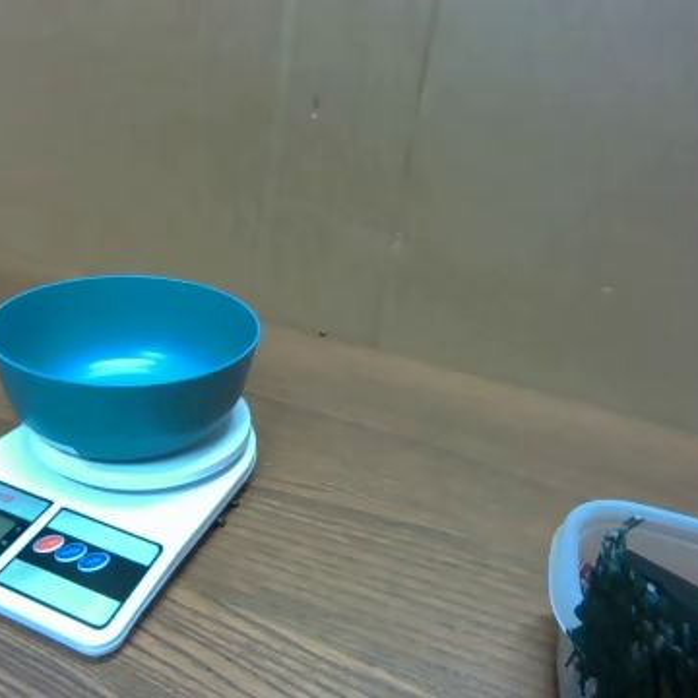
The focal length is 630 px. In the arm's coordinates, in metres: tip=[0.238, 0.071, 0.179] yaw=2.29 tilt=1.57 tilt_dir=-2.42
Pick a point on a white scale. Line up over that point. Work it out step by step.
White scale: pixel (82, 530)
Where the gripper would land: below the image
Error right in the image ~ -0.092 m
Error up in the image ~ 0.196 m
Image right, in the arm's axes = (cos(yaw), sin(yaw)) = (cos(2.29), sin(2.29)) = (-0.659, 0.752)
Image up, in the arm's axes = (-sin(yaw), cos(yaw)) = (-0.752, -0.659)
Move = error right * image right + error up * image up = -0.092 * (-0.659, 0.752) + 0.196 * (-0.752, -0.659) = (-0.087, -0.198) m
Target = tip + move = (0.238, 0.071) + (-0.087, -0.198) = (0.151, -0.127) m
Distance to move = sqrt((-0.087)**2 + (-0.198)**2) = 0.216 m
Lined up to begin with (within 0.02 m)? 0.216 >= 0.02, so no
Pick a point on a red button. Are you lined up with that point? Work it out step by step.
Red button: pixel (47, 543)
Where the gripper would land: below the image
Error right in the image ~ -0.107 m
Error up in the image ~ 0.185 m
Image right, in the arm's axes = (cos(yaw), sin(yaw)) = (cos(2.29), sin(2.29)) = (-0.659, 0.752)
Image up, in the arm's axes = (-sin(yaw), cos(yaw)) = (-0.752, -0.659)
Move = error right * image right + error up * image up = -0.107 * (-0.659, 0.752) + 0.185 * (-0.752, -0.659) = (-0.069, -0.202) m
Target = tip + move = (0.238, 0.071) + (-0.069, -0.202) = (0.169, -0.131) m
Distance to move = sqrt((-0.069)**2 + (-0.202)**2) = 0.213 m
Lined up (within 0.02 m)? 0.213 >= 0.02, so no
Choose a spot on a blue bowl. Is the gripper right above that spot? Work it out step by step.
Blue bowl: pixel (121, 349)
Where the gripper would land: below the image
Error right in the image ~ -0.106 m
Error up in the image ~ 0.344 m
Image right, in the arm's axes = (cos(yaw), sin(yaw)) = (cos(2.29), sin(2.29)) = (-0.659, 0.752)
Image up, in the arm's axes = (-sin(yaw), cos(yaw)) = (-0.752, -0.659)
Move = error right * image right + error up * image up = -0.106 * (-0.659, 0.752) + 0.344 * (-0.752, -0.659) = (-0.189, -0.306) m
Target = tip + move = (0.238, 0.071) + (-0.189, -0.306) = (0.049, -0.235) m
Distance to move = sqrt((-0.189)**2 + (-0.306)**2) = 0.360 m
Lined up (within 0.02 m)? 0.360 >= 0.02, so no
